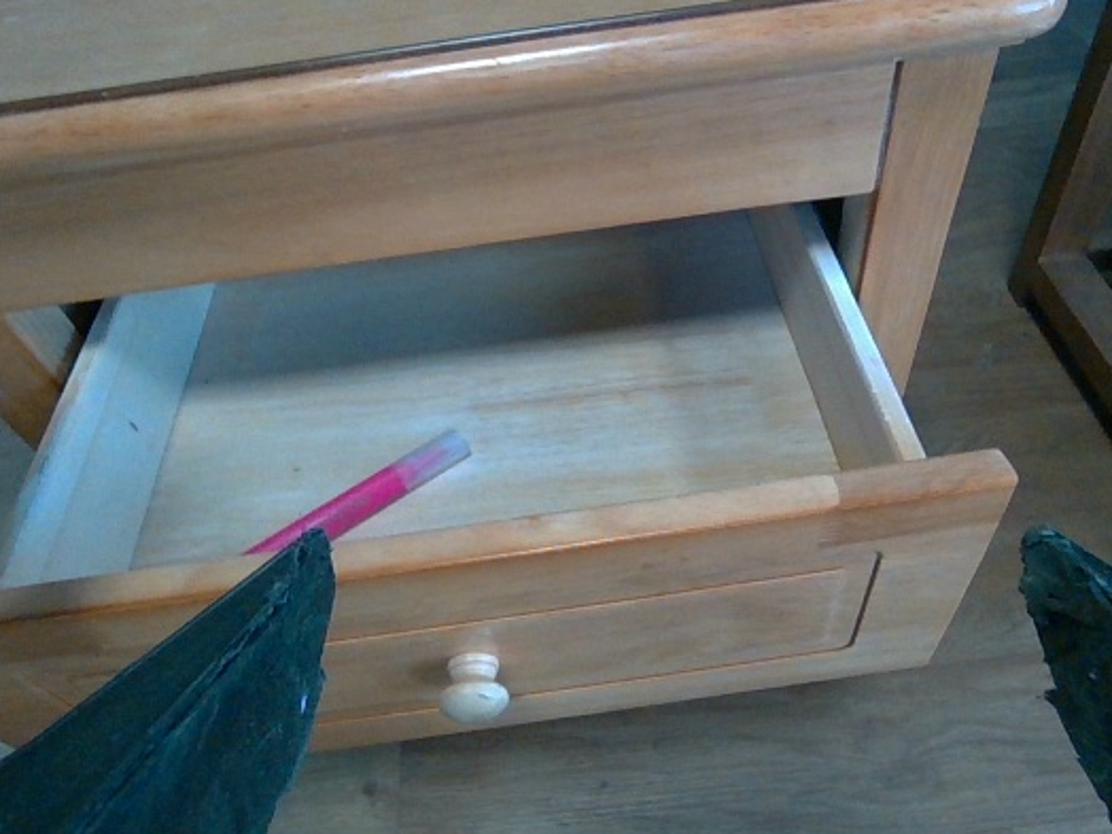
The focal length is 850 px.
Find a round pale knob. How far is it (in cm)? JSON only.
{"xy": [474, 686], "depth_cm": 29.3}
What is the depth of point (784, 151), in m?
0.328
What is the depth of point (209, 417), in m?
0.444
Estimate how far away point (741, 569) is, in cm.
28.1
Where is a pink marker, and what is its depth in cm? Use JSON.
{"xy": [359, 495], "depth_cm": 39.4}
